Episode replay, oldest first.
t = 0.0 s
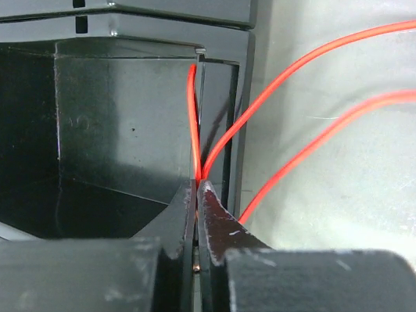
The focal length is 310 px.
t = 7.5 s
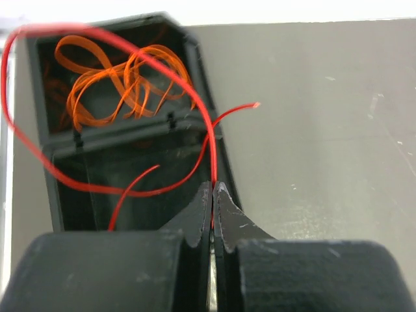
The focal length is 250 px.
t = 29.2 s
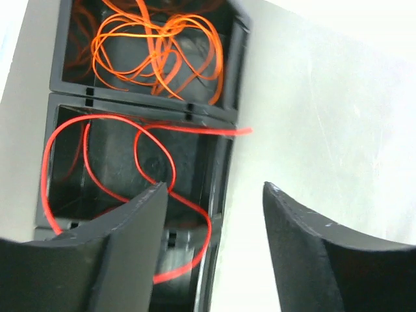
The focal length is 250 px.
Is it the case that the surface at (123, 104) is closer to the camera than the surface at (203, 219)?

yes

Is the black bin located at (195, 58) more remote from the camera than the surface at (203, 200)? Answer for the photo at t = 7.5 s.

yes

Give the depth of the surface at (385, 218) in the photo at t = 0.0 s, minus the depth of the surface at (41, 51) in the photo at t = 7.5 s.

-9.6 centimetres

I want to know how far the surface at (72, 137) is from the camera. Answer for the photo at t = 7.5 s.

around 23.8 centimetres

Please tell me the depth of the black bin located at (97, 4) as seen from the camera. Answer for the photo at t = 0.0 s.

around 11.6 centimetres

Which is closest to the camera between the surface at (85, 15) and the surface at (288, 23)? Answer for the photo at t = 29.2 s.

the surface at (85, 15)

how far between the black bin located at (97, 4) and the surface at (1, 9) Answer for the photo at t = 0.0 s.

around 6.2 centimetres

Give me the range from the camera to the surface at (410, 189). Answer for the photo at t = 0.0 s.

around 15.2 centimetres

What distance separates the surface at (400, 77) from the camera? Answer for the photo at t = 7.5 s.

around 37.2 centimetres

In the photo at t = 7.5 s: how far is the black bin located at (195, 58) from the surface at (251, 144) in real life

around 12.8 centimetres

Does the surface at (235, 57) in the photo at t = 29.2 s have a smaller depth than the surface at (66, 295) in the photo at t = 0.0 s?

no

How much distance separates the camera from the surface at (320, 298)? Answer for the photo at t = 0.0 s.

around 3.1 centimetres

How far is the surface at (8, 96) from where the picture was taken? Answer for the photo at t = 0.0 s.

around 20.9 centimetres

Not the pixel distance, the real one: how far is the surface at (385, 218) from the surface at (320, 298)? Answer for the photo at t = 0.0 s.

around 15.3 centimetres

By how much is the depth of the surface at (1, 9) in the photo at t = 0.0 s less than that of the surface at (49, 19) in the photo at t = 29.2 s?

15.0 centimetres

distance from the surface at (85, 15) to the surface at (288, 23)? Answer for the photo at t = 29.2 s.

around 23.6 centimetres

